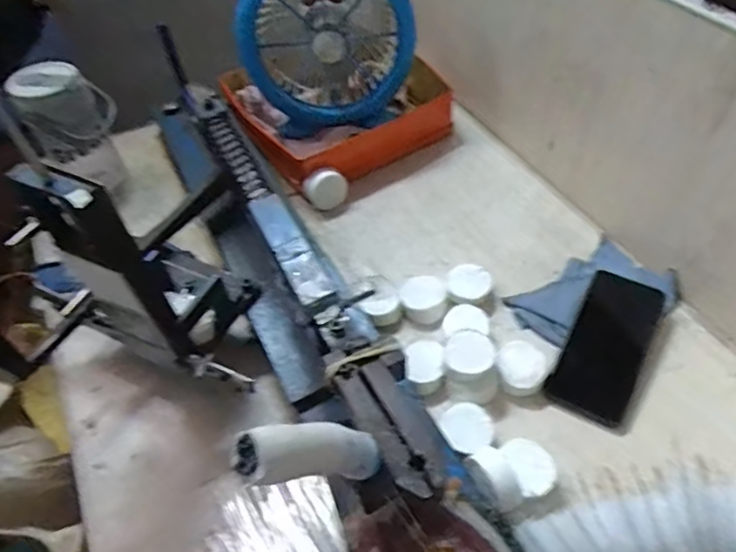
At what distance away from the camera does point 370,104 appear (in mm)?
787

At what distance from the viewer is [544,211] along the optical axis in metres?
0.675

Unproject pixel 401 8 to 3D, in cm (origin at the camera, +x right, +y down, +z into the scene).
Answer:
(4.5, -35.5, 73.2)

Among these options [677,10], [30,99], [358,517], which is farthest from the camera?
[30,99]

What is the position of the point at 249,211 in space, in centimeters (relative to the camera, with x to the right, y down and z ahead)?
(-10.2, -5.6, 48.6)

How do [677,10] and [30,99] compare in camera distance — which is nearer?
[677,10]

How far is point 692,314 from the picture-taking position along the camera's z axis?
56.9 centimetres

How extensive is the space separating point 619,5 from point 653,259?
26.7 cm

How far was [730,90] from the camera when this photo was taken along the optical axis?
1.501 feet

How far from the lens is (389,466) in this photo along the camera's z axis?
1.073 ft

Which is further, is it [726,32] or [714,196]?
[714,196]

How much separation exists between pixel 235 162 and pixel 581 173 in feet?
1.347

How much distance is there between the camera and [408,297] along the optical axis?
0.592 m

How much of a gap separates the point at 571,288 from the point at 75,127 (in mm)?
596

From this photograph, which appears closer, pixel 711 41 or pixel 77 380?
pixel 711 41

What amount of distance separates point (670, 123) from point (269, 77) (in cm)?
50.9

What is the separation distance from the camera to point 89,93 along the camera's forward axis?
0.660m

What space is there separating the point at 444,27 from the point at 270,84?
10.95 inches

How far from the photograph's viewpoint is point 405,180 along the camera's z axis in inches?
29.24

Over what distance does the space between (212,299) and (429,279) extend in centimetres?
23.1

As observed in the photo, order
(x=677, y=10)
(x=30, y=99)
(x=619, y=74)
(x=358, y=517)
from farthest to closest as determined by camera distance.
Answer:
(x=30, y=99)
(x=619, y=74)
(x=677, y=10)
(x=358, y=517)

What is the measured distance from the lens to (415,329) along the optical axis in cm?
59.3

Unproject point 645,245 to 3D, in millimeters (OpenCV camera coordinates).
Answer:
(314, -34, 610)
